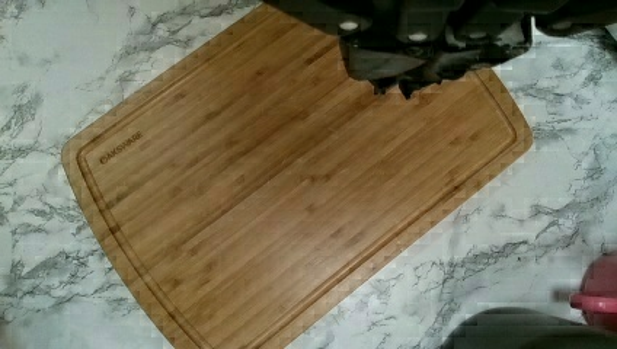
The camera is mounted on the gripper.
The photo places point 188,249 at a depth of 17 inches.
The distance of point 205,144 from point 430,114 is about 9 inches.
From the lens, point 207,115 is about 18 inches away.
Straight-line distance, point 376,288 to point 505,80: 10 inches.
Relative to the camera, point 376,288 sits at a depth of 18 inches.
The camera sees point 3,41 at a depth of 20 inches.
